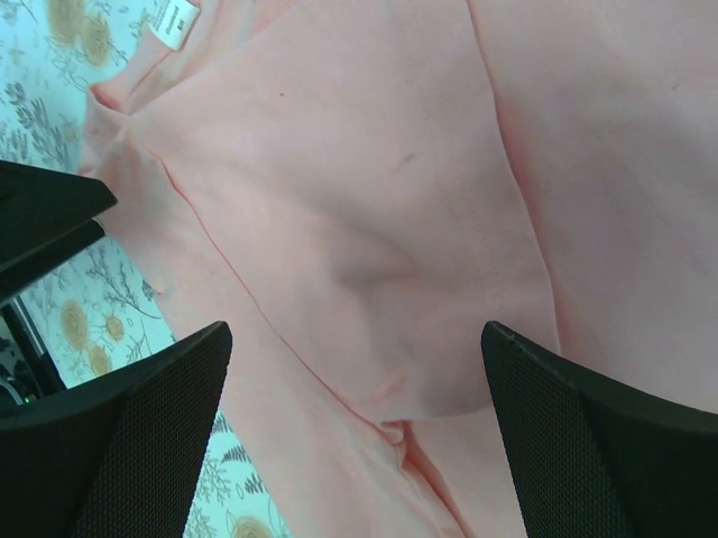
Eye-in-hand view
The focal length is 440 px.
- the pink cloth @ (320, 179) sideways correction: left by 1.7 cm
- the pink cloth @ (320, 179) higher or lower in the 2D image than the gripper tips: higher
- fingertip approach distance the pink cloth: 8.0 cm
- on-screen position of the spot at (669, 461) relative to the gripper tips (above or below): below
